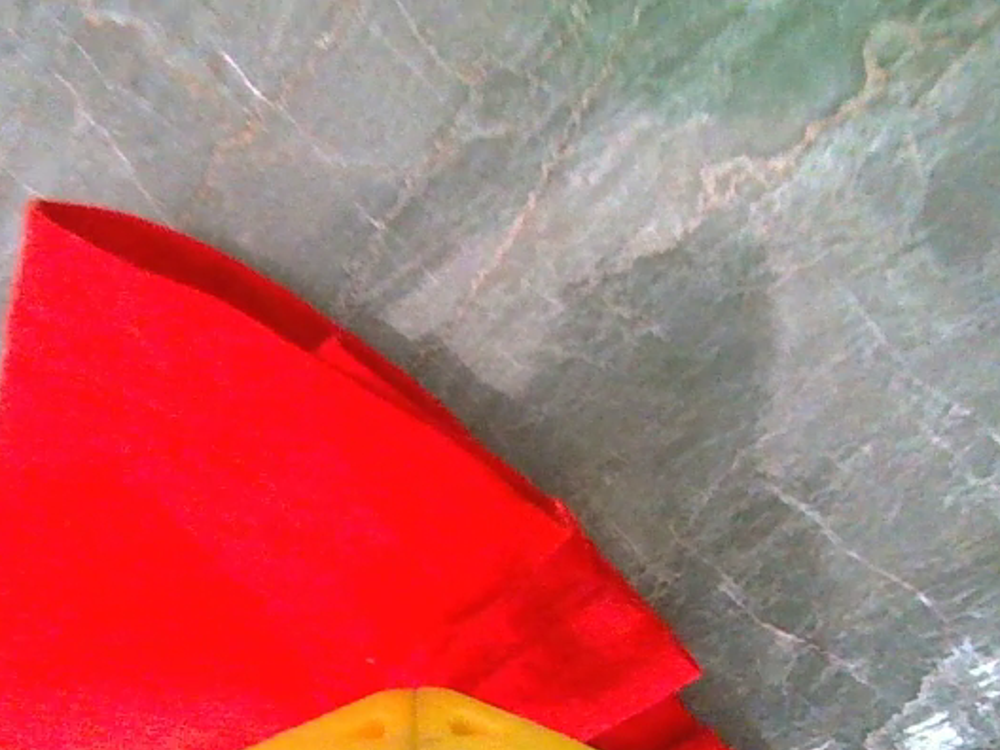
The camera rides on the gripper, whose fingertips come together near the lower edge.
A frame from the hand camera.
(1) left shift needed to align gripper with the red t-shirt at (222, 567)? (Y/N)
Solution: Y
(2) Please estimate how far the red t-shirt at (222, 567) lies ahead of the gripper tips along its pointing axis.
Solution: 1.1 in
